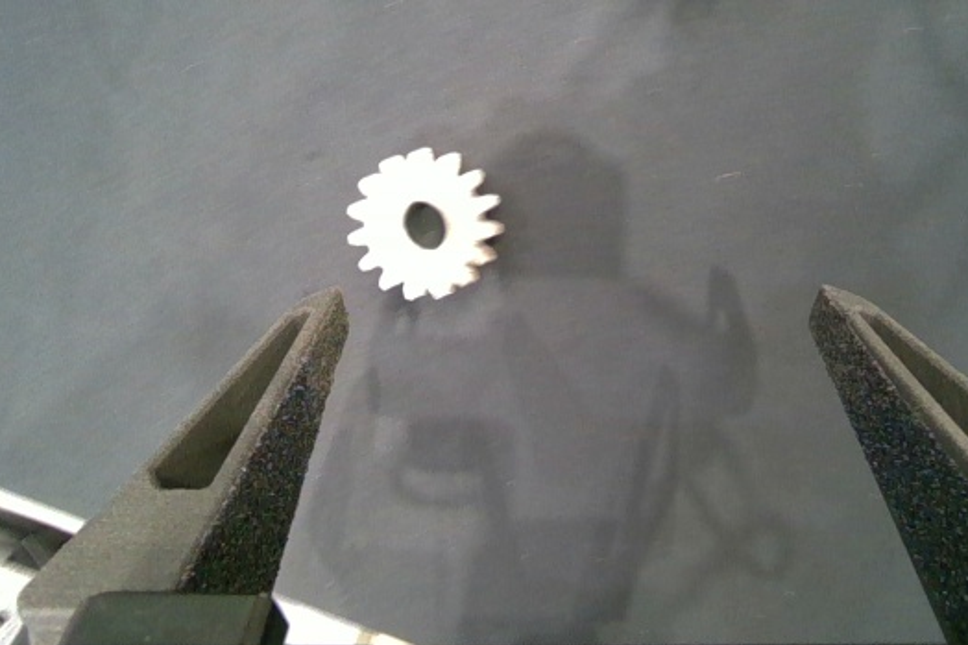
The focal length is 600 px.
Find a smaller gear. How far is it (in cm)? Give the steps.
Pixel: (425, 224)
Edges: (388, 160), (459, 285)
Span in pixels = √((459 − 388)² + (285 − 160)²) = 144 px
Physical span ≈ 4.1 cm
Distance = focal length × physical span ÷ span in pixels = 600 × 4.1 ÷ 144 = 17.1 cm
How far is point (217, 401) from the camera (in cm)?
9.0
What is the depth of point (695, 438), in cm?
21.4
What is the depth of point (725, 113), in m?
0.19
